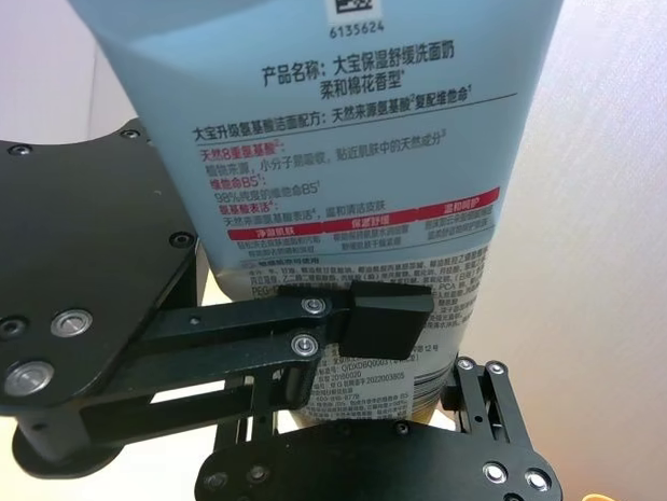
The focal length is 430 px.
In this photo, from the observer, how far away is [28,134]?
0.608 m

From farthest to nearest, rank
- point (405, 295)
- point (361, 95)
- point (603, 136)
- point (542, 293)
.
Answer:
point (542, 293), point (603, 136), point (405, 295), point (361, 95)

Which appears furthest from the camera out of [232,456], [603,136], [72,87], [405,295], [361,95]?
[72,87]

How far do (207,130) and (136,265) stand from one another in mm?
31

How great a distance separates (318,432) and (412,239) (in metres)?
0.068

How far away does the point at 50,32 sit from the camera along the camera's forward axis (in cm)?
56.3

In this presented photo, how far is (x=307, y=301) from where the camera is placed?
82 mm

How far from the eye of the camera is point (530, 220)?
0.331 m

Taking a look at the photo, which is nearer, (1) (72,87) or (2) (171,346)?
(2) (171,346)

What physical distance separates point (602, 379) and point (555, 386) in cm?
3.6

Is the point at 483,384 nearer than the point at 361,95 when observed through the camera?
No

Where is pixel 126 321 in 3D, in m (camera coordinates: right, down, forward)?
(-0.035, 0.012, 0.072)

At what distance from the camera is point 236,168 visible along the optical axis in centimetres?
6.7

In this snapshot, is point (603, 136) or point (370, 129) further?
point (603, 136)

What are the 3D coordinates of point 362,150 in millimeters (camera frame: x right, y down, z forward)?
(5, -16, 66)

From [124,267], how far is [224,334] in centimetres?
2.3

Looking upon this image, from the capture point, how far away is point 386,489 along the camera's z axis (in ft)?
0.337

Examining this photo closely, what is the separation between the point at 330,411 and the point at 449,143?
82 mm

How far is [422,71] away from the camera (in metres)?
0.060

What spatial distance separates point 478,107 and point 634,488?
40.1 centimetres

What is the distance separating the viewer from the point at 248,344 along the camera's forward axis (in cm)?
7.6

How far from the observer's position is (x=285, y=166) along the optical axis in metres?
0.067

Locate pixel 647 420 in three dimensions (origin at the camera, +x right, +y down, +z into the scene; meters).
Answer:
(0.237, 0.129, 0.314)
